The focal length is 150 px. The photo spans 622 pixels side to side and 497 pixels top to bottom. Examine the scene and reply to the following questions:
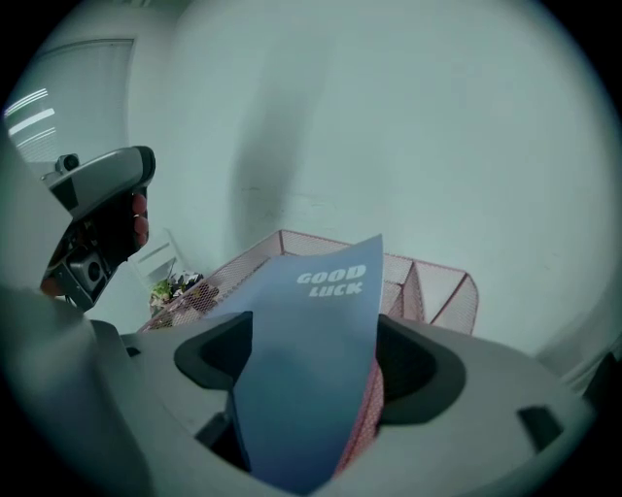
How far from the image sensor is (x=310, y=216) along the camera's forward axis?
48.2 cm

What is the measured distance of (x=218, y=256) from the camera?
2.570ft

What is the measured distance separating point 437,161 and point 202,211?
1008 mm

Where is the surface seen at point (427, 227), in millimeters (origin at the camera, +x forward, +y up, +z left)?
(355, 52, -335)

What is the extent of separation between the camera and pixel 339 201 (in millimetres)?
425

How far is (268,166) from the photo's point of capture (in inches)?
18.23

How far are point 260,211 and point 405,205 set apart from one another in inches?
19.58

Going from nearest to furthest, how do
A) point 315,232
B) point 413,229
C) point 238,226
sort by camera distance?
point 413,229 < point 315,232 < point 238,226

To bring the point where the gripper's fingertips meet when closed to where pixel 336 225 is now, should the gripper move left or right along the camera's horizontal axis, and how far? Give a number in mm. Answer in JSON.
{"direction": "right", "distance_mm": 91}

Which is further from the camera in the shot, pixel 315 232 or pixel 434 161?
pixel 315 232

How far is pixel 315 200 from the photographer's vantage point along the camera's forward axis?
45.3 centimetres

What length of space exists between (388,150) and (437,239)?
0.290 metres

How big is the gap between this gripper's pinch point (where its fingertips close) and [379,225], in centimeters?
38.4

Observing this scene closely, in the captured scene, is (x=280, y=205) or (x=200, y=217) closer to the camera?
(x=280, y=205)

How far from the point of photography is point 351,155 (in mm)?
357

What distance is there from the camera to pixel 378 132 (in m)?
0.302

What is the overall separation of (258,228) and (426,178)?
59.7 centimetres

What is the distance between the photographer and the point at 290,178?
45.3cm

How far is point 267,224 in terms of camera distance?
56.0 cm

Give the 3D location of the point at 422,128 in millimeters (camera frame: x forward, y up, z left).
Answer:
(252, 292, -278)

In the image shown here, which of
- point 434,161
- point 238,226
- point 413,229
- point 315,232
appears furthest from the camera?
point 238,226

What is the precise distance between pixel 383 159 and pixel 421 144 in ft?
0.355

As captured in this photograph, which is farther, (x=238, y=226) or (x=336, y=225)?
(x=238, y=226)

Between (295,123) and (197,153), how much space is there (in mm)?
566

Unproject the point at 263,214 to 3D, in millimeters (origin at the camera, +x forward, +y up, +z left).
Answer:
(552, 124, 182)

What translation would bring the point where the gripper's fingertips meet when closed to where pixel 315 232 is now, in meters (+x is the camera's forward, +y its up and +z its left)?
(0.391, 0.099, -0.024)
